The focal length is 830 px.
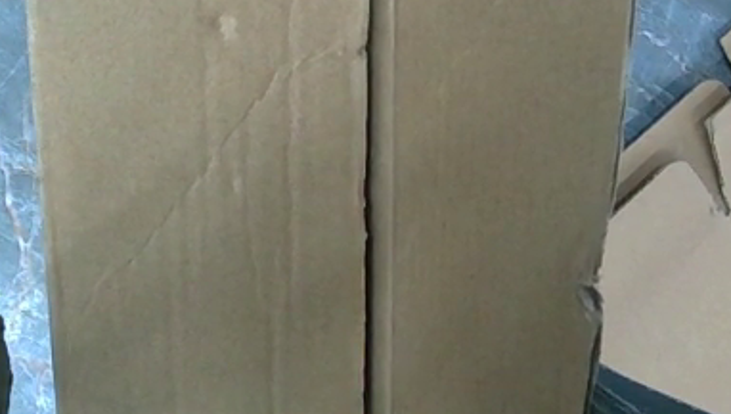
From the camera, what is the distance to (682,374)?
413 millimetres

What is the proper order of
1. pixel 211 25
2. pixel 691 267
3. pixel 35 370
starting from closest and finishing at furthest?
pixel 211 25 → pixel 35 370 → pixel 691 267

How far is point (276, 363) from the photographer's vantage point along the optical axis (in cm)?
10.8

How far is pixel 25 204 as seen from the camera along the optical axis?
0.306m

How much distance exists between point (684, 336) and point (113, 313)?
35.8 cm

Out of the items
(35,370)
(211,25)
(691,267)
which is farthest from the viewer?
(691,267)

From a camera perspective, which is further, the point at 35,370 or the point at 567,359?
the point at 35,370

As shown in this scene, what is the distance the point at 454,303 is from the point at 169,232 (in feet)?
0.124

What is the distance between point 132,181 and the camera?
100 millimetres

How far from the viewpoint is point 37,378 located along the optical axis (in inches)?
12.57

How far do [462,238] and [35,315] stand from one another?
0.256 meters

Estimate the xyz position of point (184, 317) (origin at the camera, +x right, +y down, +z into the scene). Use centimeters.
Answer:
(-2.4, 1.4, 10.5)

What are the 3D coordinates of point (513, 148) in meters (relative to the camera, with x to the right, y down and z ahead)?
(0.018, -0.007, 0.105)

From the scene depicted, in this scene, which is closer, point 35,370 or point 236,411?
point 236,411

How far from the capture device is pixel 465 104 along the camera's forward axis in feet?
0.338

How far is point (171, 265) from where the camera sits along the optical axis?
0.104 m

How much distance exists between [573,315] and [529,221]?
1.5 centimetres

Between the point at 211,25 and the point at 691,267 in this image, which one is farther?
the point at 691,267

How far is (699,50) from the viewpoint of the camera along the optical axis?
15.33 inches

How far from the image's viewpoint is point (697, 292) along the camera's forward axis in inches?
16.02

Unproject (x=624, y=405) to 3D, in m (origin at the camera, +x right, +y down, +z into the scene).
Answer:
(0.031, 0.024, 0.103)
